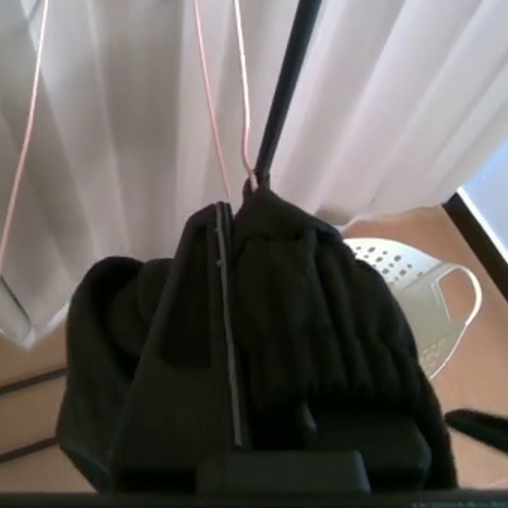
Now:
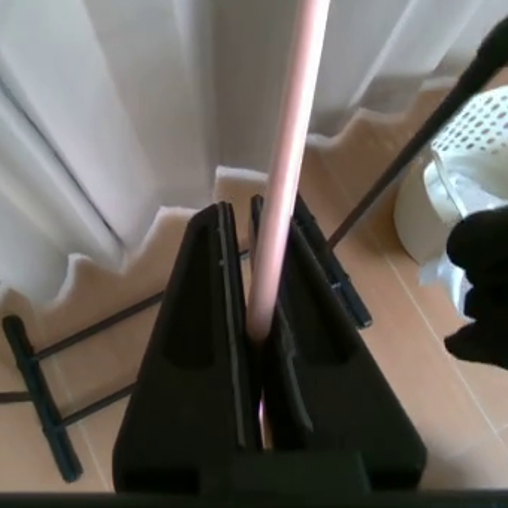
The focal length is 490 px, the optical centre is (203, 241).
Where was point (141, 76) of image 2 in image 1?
[49, 179]
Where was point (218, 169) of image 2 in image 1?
hidden
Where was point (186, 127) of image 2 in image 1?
[87, 225]
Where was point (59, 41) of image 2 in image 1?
out of view
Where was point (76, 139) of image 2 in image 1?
out of view
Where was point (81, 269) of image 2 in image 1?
out of view
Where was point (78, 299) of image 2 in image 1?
out of view
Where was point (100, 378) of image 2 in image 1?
out of view
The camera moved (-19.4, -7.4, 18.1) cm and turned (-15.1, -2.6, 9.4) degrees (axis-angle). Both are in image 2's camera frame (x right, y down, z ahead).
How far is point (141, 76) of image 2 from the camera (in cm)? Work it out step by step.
Match in image 1: (49, 179)
Lens distortion: small
Corrected for the turn = (49, 179) rotated by (15.1, 2.6, -9.4) degrees = (45, 69)
Shift in x = 45 - 141 = -96 px
Pixels from centre = 45 - 203 = -158 px
Depth = (focal length * move right - pixels from centre * move ahead) / shift = (490 * (-19.4) - (-158) * 18.1) / (-96) = (-9506 - (-2859.8)) / (-96) = -6646.2 / (-96) = 69.2 cm
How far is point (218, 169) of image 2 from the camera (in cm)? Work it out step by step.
Match in image 1: hidden, so can't triangulate
Estimated depth ~ 120.9 cm
